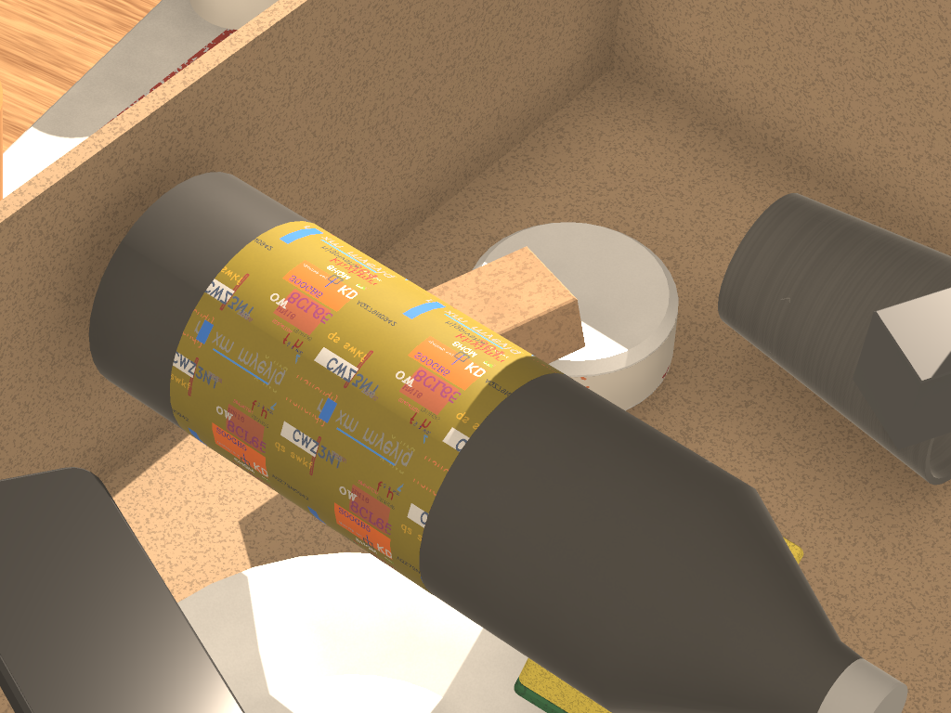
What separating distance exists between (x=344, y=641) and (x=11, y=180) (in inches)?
11.57

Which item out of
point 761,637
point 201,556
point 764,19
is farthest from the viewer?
point 764,19

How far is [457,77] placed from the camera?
1184mm

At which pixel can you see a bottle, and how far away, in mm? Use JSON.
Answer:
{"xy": [467, 463], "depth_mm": 944}

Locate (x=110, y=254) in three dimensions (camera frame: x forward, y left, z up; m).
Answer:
(1.044, 0.132, 0.037)

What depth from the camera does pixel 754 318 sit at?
112.8 cm

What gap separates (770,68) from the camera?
1226 mm

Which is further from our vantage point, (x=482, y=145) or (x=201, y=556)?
(x=482, y=145)

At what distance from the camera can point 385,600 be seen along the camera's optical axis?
3.499 feet

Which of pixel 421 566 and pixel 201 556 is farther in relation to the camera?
pixel 201 556

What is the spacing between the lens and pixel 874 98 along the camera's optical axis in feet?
3.92

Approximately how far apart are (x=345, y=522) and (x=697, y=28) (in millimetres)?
357

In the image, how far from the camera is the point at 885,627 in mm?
1084

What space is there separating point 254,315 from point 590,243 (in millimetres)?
221

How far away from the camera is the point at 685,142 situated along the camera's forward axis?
126.2 cm

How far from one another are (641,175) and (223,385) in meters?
0.31

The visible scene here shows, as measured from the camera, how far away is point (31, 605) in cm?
93.9

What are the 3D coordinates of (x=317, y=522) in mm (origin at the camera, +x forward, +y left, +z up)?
(1110, 61, -64)
